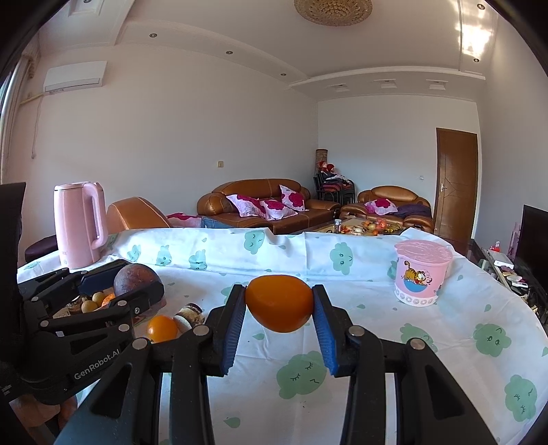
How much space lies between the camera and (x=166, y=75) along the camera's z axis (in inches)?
69.90

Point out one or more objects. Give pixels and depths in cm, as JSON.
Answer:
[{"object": "white tablecloth", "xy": [376, 311], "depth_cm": 26.8}]

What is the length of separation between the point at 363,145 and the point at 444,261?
4.215 meters

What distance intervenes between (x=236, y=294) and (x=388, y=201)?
3486 mm

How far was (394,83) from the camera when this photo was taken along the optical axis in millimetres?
2565

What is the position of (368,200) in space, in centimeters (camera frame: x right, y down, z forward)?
(161.1, -61.9, 339.3)

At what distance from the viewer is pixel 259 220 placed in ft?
7.254

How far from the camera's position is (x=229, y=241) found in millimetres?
424

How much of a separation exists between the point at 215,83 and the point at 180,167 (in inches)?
53.55

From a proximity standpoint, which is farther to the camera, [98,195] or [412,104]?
[412,104]

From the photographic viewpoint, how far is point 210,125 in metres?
2.439

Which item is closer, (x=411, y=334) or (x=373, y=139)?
(x=411, y=334)

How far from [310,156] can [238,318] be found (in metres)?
4.430

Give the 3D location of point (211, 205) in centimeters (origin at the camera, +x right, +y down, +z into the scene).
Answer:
(-77.0, -36.2, 238.5)

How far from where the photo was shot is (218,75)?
7.555ft

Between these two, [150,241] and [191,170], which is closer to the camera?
[150,241]

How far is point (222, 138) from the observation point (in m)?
2.623

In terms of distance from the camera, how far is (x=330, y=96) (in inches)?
146.75
